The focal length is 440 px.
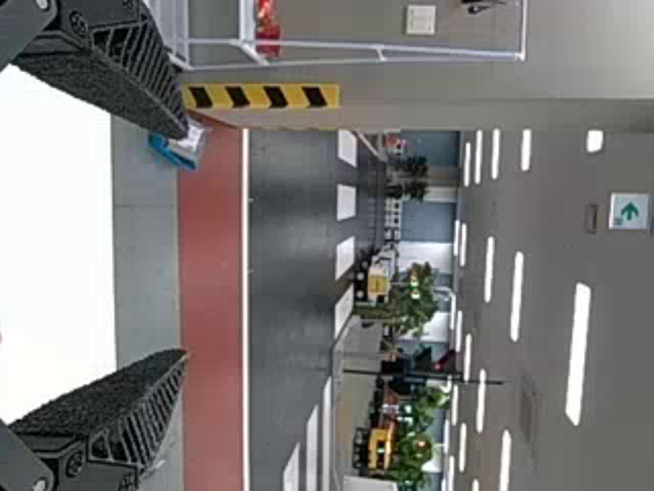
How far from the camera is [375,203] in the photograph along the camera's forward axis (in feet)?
40.863

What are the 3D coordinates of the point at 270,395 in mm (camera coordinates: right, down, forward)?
(-481, 1304, 3884)

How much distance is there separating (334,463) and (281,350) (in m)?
3.913

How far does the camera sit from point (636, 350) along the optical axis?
2812mm

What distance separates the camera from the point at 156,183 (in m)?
2.063

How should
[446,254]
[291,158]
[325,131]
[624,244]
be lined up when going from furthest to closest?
[446,254], [325,131], [291,158], [624,244]

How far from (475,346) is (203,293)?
332.43 inches

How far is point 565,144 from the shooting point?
4.413m

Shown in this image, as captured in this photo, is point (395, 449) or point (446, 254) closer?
point (395, 449)

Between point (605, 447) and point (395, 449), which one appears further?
point (395, 449)

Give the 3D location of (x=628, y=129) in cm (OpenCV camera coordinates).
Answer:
(172.1, -66.1, 238.6)

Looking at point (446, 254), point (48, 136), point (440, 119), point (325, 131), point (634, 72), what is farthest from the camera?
point (446, 254)

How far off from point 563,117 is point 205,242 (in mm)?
2041

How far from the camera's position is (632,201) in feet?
8.700

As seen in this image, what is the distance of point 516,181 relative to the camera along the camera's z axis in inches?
259.75

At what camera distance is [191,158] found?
7.006ft

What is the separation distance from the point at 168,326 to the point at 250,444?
167.4 cm

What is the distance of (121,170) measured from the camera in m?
1.828

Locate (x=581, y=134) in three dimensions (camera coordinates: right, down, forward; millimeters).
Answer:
(2401, -1053, 3986)

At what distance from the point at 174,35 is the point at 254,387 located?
252.3 centimetres

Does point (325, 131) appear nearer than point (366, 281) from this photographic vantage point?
Yes

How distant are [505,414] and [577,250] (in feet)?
11.785

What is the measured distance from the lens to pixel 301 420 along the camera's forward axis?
5.057 meters
